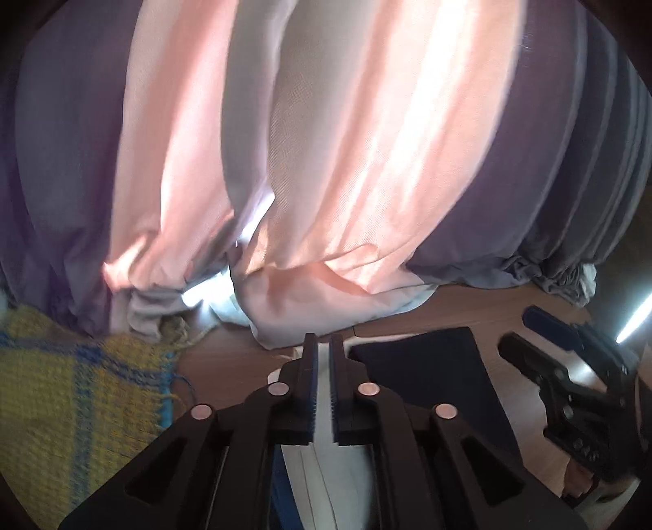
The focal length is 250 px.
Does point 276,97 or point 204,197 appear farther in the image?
point 204,197

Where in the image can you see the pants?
(432, 379)

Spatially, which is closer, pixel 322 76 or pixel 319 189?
pixel 322 76

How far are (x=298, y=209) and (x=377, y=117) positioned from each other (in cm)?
12.9

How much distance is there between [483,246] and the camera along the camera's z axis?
405 millimetres

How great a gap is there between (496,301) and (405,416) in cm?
58.9

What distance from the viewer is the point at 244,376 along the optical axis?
1.108ft

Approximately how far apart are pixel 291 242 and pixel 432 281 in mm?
347

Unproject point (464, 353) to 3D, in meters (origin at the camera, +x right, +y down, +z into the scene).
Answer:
(0.129, 0.071, 0.199)

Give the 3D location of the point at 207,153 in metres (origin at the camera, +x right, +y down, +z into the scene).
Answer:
(-0.116, -0.121, 0.204)

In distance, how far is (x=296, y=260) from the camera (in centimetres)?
32.9

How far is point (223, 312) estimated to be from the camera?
408 millimetres

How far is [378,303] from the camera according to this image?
17.03 inches

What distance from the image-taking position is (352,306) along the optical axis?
1.368 ft

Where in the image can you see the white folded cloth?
[326,461]

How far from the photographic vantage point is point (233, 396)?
313 mm

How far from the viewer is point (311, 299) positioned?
16.48 inches

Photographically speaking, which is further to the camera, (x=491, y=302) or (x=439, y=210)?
(x=491, y=302)

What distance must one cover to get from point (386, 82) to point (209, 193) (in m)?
0.215
